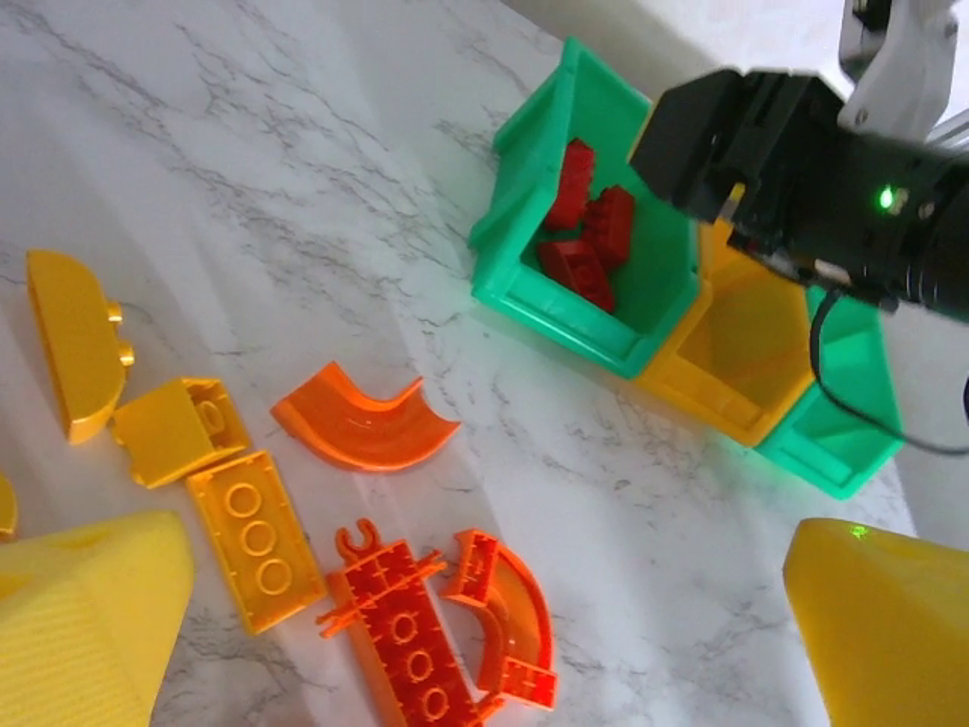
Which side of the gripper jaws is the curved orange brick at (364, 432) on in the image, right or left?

left

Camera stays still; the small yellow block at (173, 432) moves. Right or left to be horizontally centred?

right

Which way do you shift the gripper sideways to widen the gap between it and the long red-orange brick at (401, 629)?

right

